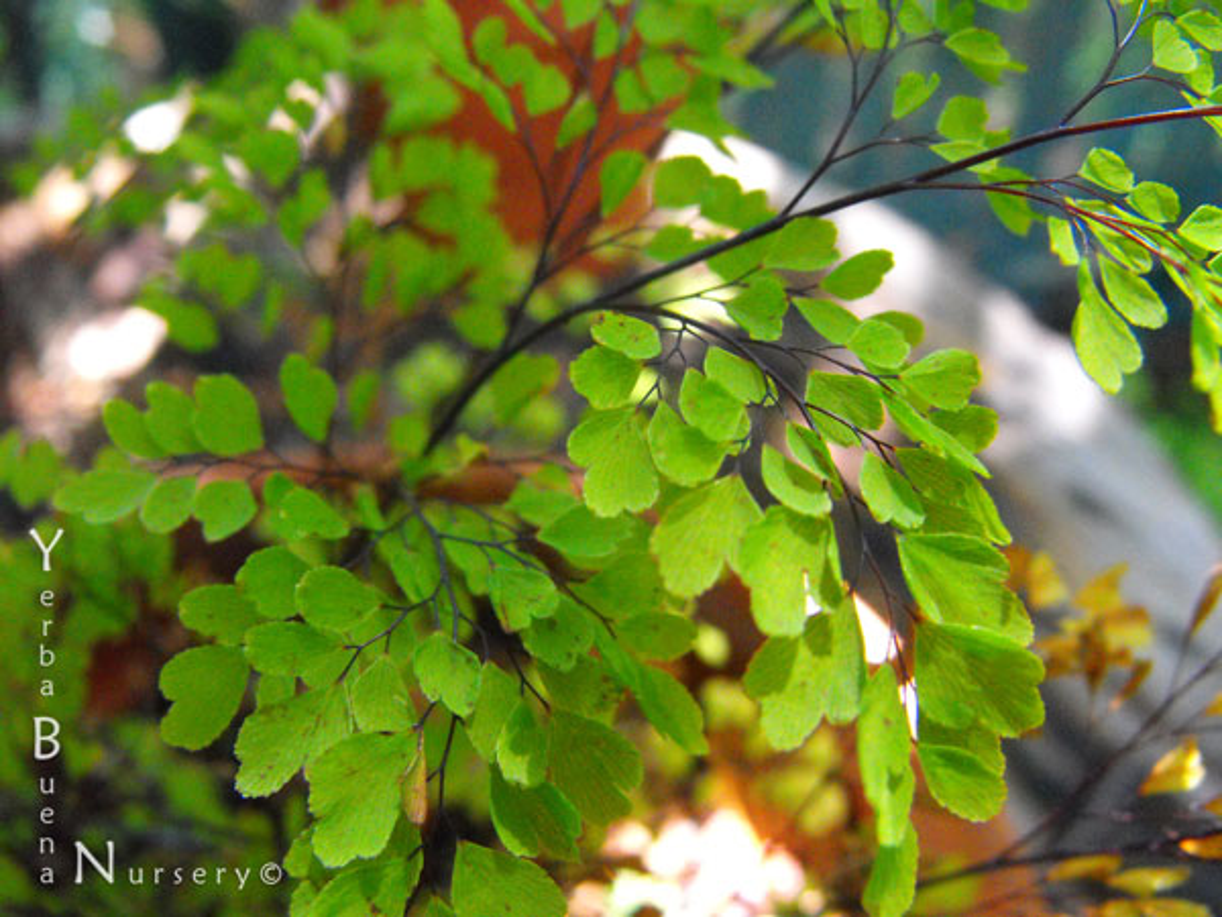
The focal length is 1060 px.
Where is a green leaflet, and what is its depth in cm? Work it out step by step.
Pixel: (886, 757)
Edges: (880, 669), (893, 844)
Apparent span = sqrt((893 - 880)^2 + (844 - 669)^2) = 175 px
True span: about 1.6 cm
Depth = focal length * true span / apparent span = 1060 * 1.6 / 175 = 9.7 cm
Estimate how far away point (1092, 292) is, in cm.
11.6
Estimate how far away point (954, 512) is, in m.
0.111
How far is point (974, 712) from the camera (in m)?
0.101
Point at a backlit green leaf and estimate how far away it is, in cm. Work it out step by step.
Pixel: (357, 795)
Edges: (328, 865), (381, 734)
Apparent span = sqrt((381 - 328)^2 + (865 - 734)^2) = 141 px
True span: about 1.3 cm
Depth = focal length * true span / apparent span = 1060 * 1.3 / 141 = 9.8 cm
